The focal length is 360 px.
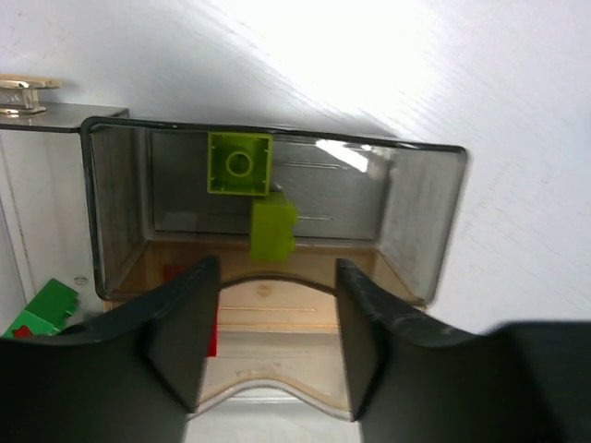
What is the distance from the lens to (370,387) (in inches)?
3.32

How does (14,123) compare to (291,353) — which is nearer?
(14,123)

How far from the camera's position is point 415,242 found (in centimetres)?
19.3

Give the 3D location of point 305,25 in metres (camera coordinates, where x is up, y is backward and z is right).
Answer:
(0.103, -0.186, 0.009)

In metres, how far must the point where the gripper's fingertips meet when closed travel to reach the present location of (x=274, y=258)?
0.044

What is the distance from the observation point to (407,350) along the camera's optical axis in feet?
0.192

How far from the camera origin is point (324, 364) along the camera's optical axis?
28.4 centimetres

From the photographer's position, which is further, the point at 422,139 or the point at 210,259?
the point at 422,139

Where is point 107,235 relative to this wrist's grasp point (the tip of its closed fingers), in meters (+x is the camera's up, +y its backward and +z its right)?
(0.012, -0.012, -0.075)

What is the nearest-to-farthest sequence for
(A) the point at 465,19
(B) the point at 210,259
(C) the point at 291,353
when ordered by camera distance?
1. (B) the point at 210,259
2. (A) the point at 465,19
3. (C) the point at 291,353

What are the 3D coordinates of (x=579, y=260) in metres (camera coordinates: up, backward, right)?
(-0.027, -0.267, 0.217)

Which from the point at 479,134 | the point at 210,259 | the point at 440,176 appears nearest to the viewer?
the point at 210,259

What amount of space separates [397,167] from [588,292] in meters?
0.201

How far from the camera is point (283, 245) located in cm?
19.1

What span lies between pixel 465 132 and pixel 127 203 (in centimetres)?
19.9

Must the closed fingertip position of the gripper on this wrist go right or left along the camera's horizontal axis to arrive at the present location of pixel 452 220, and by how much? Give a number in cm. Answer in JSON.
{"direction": "right", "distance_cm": 8.1}

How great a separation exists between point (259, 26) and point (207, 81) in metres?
0.039

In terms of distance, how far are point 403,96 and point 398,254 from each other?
0.298ft

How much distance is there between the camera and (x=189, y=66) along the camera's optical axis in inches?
7.44

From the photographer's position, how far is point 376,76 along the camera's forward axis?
20.0cm

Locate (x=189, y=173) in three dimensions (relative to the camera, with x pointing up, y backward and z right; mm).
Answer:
(30, -210, -57)

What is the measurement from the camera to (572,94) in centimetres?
21.5

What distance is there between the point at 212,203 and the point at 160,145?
44 millimetres

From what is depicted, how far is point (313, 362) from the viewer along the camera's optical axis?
28.3cm

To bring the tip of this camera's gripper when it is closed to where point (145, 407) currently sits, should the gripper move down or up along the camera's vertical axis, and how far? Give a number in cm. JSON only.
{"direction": "down", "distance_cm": 2.2}

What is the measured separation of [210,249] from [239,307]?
5.8 cm

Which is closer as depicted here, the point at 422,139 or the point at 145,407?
the point at 145,407
